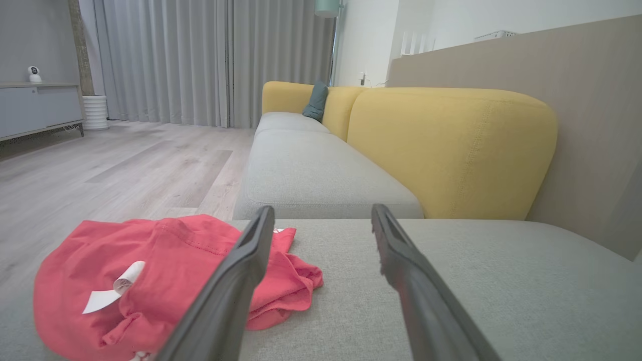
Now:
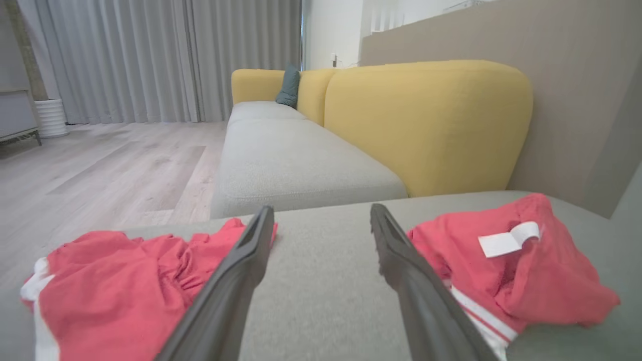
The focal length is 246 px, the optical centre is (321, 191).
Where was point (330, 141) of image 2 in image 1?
[351, 157]
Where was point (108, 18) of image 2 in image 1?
[157, 26]
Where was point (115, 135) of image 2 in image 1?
[151, 133]
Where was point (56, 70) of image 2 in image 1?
[105, 69]
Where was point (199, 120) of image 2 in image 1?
[229, 126]
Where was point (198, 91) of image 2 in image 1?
[230, 98]
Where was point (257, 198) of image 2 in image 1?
[278, 205]
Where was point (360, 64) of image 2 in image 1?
[387, 84]
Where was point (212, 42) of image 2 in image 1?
[248, 54]
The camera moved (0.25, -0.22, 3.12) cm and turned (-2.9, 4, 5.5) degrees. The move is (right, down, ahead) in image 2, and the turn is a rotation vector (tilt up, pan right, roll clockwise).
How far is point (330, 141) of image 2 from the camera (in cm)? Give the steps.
In image 1: (351, 157)
Lens distortion: small
Without the rotation = (351, 157) rotated by (2.9, -4, -5.5) degrees = (330, 143)
Shift in y = 143 - 141 = 2 px, too small to triangulate
Depth ≈ 103.9 cm
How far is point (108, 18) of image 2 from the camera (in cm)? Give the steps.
In image 1: (157, 26)
Lens distortion: too large to triangulate
Depth ≈ 268.1 cm
